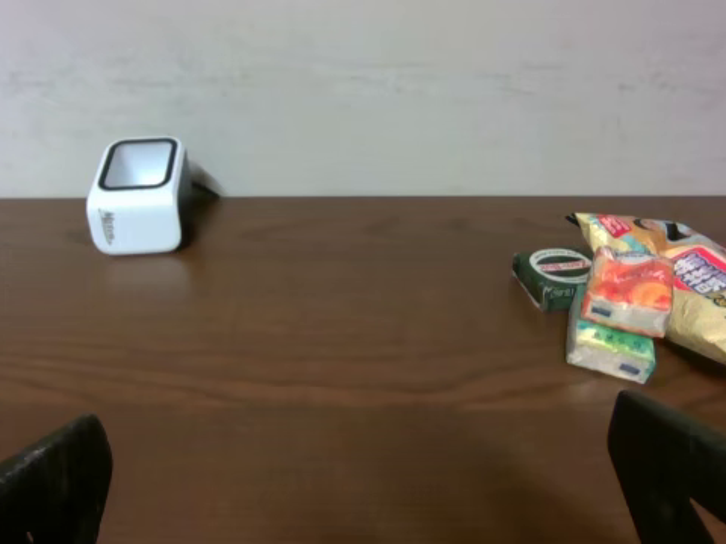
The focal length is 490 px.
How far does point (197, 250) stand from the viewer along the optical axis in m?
0.501

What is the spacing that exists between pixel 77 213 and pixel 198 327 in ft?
0.973

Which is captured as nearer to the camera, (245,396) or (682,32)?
(245,396)

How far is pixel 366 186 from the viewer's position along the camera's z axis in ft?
1.954

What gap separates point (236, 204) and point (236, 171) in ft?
0.133

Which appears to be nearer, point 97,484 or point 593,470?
point 97,484

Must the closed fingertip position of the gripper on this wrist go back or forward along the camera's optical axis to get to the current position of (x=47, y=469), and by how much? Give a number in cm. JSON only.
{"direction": "back", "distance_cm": 2.4}

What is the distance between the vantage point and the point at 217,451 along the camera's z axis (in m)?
0.291

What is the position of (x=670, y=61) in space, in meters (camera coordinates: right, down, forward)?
(0.327, -0.225, 0.528)

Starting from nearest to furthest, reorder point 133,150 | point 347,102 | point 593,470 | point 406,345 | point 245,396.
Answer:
point 593,470, point 245,396, point 406,345, point 133,150, point 347,102

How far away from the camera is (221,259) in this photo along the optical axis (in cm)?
48.3

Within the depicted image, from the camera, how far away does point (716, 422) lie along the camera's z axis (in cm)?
31.2

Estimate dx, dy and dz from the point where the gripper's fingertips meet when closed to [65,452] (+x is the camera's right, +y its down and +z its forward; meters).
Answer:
(-0.044, -0.006, -0.019)

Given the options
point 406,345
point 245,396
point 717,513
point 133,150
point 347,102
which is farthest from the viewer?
point 347,102

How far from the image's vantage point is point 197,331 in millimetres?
386

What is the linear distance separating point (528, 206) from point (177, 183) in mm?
396

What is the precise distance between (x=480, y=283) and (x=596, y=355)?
129 mm

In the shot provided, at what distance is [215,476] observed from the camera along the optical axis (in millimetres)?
276

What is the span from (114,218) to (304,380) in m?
0.257

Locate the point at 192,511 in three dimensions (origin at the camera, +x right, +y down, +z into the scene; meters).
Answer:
(-0.091, 0.128, 0.258)

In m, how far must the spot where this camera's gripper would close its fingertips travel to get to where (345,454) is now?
0.208

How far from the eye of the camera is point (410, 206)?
594mm

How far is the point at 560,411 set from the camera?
0.319 meters

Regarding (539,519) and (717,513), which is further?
(539,519)

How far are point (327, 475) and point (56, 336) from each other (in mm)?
252

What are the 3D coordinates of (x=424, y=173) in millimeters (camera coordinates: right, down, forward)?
(73, -118, 587)

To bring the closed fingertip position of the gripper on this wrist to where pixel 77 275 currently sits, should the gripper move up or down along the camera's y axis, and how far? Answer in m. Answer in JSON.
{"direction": "up", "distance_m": 0.031}
